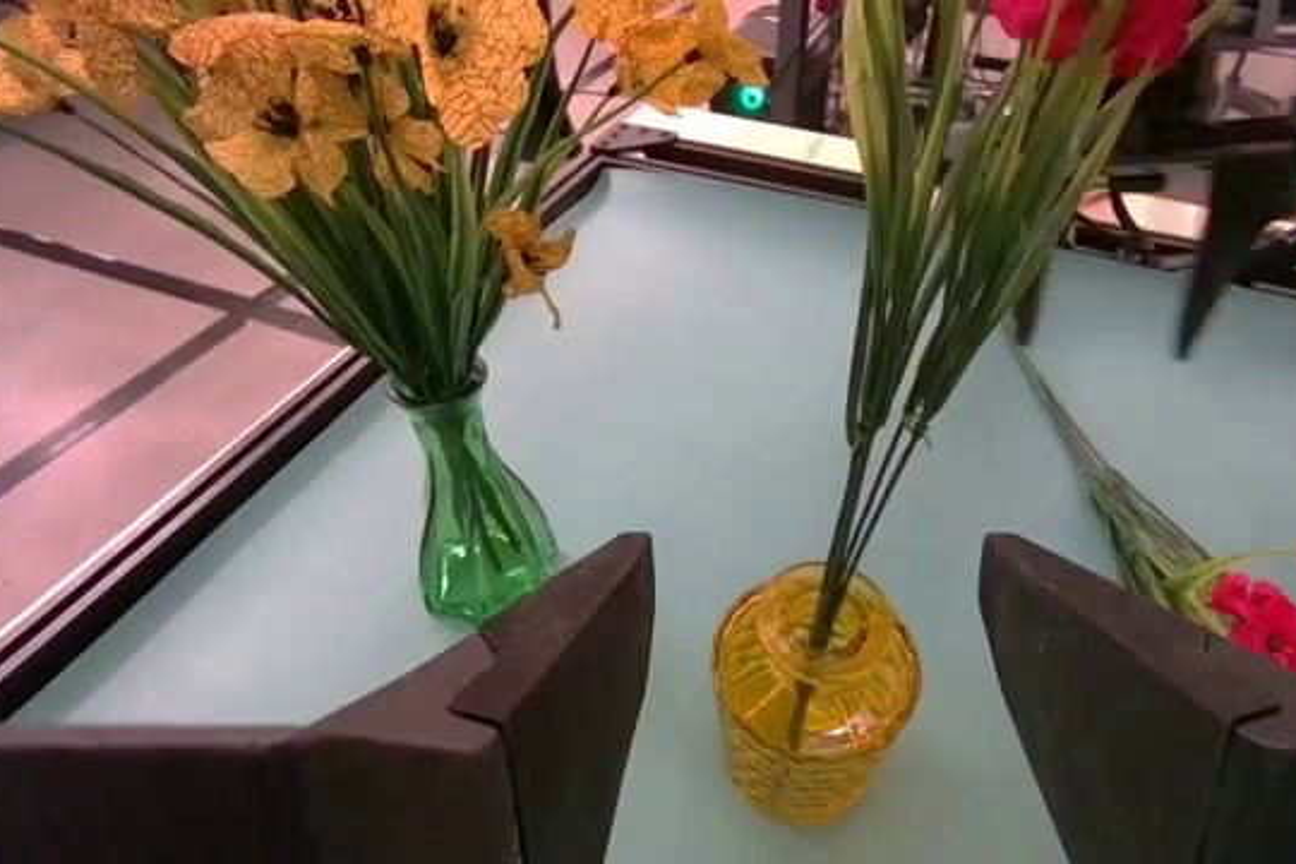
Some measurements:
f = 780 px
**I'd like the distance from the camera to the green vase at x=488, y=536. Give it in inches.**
13.2

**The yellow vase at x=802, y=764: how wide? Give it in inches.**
2.7

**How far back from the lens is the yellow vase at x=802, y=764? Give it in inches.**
9.9

